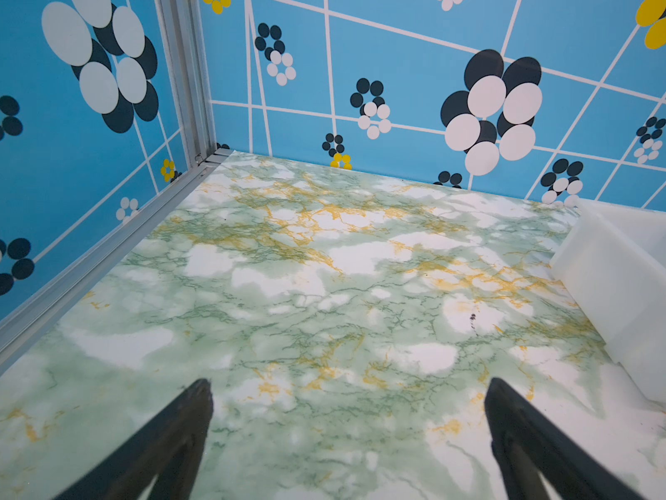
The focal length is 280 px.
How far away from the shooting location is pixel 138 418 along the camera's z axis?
177mm

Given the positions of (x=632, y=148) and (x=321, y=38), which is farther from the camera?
(x=632, y=148)

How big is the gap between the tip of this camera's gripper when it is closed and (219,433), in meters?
0.119

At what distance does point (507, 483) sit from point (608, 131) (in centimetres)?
56.8

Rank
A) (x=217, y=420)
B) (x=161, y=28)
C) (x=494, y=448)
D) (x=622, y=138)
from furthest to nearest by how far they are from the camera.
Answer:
1. (x=622, y=138)
2. (x=161, y=28)
3. (x=217, y=420)
4. (x=494, y=448)

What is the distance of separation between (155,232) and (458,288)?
314 millimetres

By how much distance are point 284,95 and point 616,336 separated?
1.568 feet

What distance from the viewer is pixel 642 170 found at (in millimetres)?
444

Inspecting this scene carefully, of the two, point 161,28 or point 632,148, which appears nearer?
point 161,28

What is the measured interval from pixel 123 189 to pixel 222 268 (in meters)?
0.199

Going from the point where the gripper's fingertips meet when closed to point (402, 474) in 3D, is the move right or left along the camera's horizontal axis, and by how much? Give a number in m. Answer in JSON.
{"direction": "right", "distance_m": 0.037}

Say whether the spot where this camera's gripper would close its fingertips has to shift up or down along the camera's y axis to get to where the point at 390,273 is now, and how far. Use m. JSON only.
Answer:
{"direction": "up", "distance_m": 0.023}

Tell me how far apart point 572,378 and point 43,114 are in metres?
0.491

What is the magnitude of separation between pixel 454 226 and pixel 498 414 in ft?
1.023

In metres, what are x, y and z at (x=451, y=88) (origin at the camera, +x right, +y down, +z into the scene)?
(0.180, -0.230, 0.405)

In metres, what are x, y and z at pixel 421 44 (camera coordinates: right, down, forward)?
(0.125, -0.272, 0.376)

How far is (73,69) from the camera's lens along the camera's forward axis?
0.872 feet

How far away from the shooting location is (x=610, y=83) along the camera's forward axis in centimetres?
38.1

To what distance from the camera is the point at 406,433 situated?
18.3 centimetres

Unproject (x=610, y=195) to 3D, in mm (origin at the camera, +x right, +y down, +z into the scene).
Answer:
(498, -91, 476)

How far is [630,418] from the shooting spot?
200 millimetres

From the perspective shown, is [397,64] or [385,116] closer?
[397,64]

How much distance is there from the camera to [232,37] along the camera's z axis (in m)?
0.392

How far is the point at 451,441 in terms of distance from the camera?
0.182 meters

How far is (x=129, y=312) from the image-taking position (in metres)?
0.227

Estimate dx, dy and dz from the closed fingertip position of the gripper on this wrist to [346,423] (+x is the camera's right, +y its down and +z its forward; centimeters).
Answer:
(0.6, 5.7, 8.8)

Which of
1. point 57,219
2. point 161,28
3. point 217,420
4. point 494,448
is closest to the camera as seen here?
point 494,448
